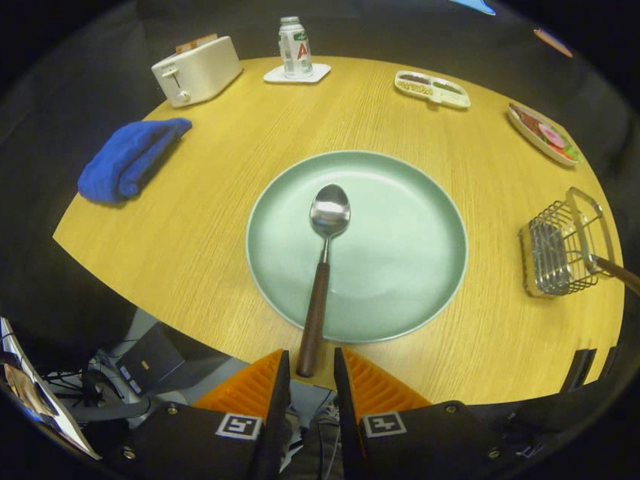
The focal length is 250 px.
**Estimate the depth separation of the table near [197, 231] relative to the spot at pixel [453, 241]. (in millimetres)**
49

**Find the distance between the spot at pixel [282, 233] and the camera. (in millimetres)**
243

**The spot at pixel [292, 361] closer than 100 mm to the lens?**
no

**What distance is there between the spot at pixel [292, 361] and the table near [197, 231] in millimetres?**
200

**What's the depth of the spot at pixel [347, 201] in this frame in millimetres?**
250

